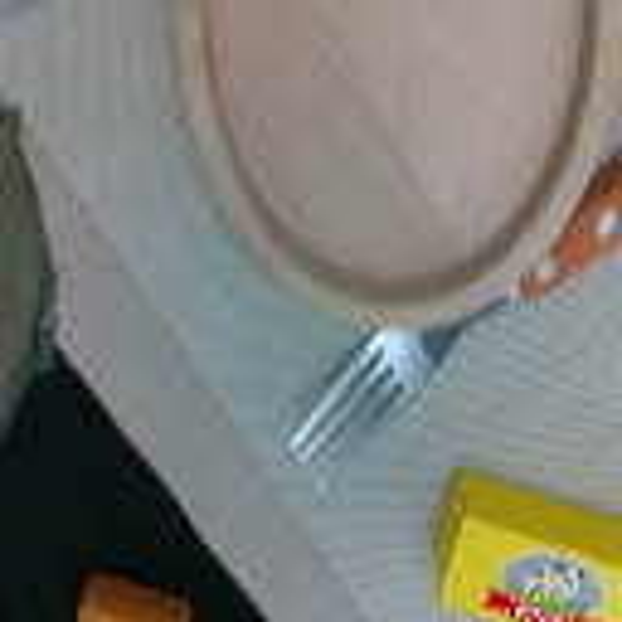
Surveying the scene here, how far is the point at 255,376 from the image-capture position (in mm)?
238

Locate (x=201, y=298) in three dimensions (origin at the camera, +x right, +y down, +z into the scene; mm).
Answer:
(-41, -5, 222)

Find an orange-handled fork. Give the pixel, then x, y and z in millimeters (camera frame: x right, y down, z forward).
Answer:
(366, 410), at (24, 29, 246)

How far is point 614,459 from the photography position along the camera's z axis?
0.261 meters

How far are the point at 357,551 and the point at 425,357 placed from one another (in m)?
0.090

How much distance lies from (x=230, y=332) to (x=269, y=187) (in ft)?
0.168

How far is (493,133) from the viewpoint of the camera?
0.191 m

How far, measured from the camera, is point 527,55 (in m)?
0.182

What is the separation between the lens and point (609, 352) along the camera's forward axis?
23.7cm

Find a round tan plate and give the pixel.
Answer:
(391, 148)

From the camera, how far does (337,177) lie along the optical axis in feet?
0.643

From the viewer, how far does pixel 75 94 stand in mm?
189

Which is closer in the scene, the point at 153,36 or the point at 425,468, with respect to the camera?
the point at 153,36

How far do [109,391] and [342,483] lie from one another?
103mm

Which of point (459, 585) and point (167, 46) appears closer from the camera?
point (167, 46)

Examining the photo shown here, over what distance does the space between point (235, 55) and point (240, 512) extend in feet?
0.504

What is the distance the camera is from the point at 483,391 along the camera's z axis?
9.58 inches

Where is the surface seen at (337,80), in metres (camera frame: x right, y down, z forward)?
(0.008, -0.054, 0.181)
